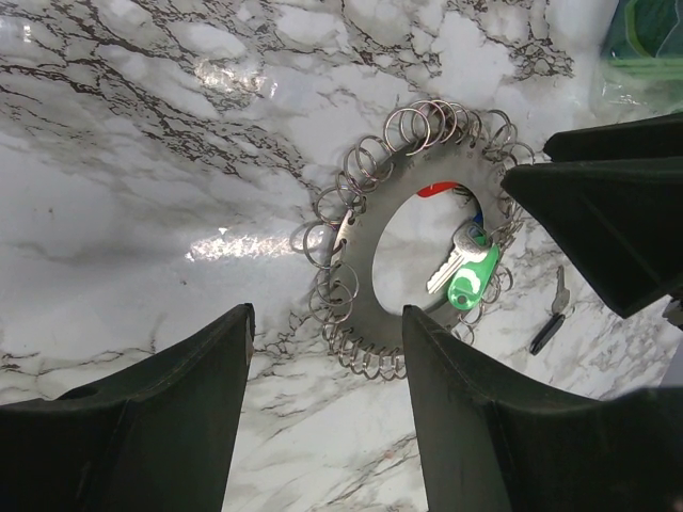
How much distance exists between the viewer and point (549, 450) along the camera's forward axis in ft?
0.161

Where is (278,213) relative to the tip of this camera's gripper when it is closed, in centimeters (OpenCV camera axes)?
(-2.4, -4.0, 4.0)

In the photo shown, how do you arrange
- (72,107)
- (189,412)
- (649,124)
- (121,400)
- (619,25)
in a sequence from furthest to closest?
(619,25)
(649,124)
(72,107)
(189,412)
(121,400)

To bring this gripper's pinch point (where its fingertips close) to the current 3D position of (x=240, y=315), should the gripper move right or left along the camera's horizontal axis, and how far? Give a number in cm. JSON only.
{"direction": "left", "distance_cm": 2.6}

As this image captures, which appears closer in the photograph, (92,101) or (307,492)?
(92,101)

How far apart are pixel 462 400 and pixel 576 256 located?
0.453 feet

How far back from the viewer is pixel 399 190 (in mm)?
220

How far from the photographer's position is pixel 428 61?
20.6 centimetres

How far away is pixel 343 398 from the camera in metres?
0.259

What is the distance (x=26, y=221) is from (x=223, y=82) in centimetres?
8.3

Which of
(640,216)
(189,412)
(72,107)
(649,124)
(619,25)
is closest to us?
(189,412)

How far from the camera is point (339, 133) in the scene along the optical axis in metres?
0.193

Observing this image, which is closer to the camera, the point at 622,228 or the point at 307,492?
the point at 622,228

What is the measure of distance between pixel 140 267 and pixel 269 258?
5.5 cm

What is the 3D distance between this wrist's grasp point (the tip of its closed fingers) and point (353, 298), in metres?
0.084

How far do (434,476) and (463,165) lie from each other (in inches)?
7.01

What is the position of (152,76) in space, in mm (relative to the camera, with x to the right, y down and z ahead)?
(-67, -64, 143)

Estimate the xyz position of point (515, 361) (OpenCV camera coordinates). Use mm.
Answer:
(154, 90, 373)

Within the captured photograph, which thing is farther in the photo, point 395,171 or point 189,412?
point 395,171

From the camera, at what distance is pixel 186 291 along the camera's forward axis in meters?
0.178

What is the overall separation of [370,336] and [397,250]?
55 millimetres

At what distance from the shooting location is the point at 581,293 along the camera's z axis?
0.400m

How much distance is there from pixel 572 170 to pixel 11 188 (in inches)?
8.08

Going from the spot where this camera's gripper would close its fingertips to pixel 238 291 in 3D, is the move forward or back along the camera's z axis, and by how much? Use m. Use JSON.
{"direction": "forward", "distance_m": 0.043}

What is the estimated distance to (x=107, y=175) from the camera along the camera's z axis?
14.6cm

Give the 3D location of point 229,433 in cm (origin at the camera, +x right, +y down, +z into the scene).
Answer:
(-3.3, 4.9, 11.8)

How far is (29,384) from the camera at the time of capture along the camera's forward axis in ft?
0.512
